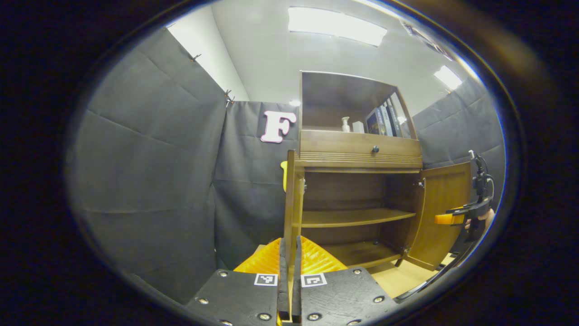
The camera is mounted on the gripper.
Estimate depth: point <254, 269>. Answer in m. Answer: 0.068 metres
